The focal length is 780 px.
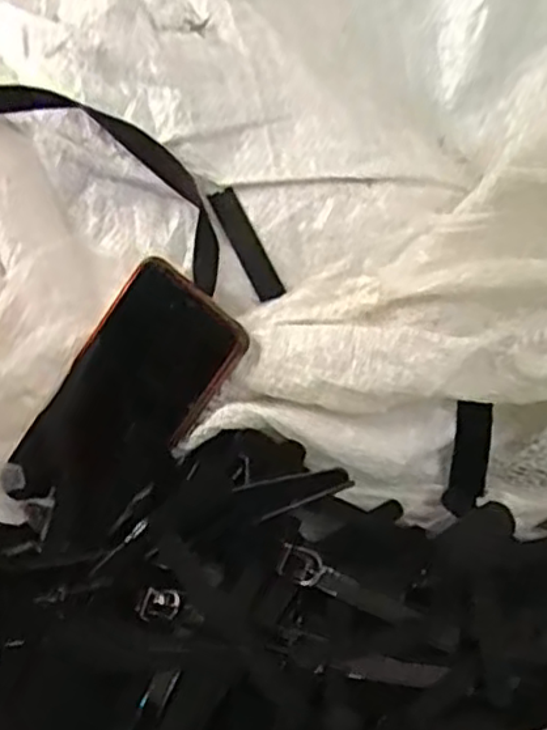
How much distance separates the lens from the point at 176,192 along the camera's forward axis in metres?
0.441

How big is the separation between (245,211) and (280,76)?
0.080 meters

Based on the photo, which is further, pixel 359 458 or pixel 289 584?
pixel 359 458

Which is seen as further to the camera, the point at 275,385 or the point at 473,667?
the point at 275,385

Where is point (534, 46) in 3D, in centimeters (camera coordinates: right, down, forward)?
(13.9, -16.7, 44.4)

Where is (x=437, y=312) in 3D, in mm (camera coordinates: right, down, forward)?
(73, -22, 355)

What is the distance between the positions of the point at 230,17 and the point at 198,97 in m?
0.066

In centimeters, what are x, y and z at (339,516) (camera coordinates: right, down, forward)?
(3.4, 7.8, 38.9)

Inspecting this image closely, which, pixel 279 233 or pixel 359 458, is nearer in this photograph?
pixel 359 458

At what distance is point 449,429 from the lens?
0.371 m

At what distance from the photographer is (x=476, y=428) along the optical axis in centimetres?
36.2

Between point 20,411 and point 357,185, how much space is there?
21.8cm

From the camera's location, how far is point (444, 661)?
0.340 meters

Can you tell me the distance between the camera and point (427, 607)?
34.8 cm

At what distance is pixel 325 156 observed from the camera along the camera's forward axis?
1.401 ft

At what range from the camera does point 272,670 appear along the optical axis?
1.060 feet

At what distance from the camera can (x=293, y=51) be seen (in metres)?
0.462

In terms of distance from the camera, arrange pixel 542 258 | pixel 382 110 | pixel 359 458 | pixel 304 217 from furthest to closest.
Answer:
pixel 382 110 → pixel 304 217 → pixel 359 458 → pixel 542 258

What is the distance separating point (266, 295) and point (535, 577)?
0.653 feet

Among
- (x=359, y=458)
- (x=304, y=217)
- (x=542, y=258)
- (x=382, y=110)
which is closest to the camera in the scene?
(x=542, y=258)

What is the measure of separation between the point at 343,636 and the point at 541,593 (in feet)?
0.311

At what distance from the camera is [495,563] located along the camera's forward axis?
0.354 metres

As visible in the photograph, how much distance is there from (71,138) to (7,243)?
6.9cm
